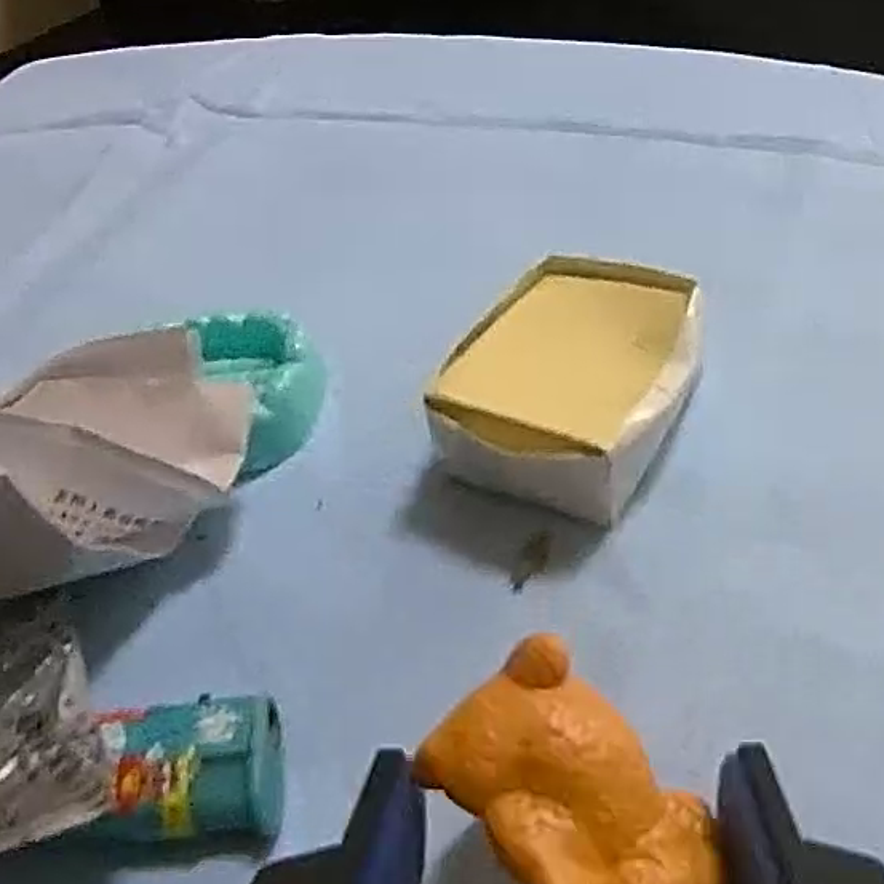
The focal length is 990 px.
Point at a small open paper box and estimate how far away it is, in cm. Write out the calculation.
Position in the image: (573, 382)
Edges: (459, 342), (682, 416)
Span in the image = sqrt((682 - 459)^2 + (416 - 342)^2) = 235 px
Actual span: about 4.3 cm
Distance from the camera = focal length * actual span / span in the image = 990 * 4.3 / 235 = 18.1 cm
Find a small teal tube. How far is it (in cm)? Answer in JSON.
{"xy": [195, 768], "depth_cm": 13.7}
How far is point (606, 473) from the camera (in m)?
0.163
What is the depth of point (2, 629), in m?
0.153
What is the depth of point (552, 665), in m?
0.118
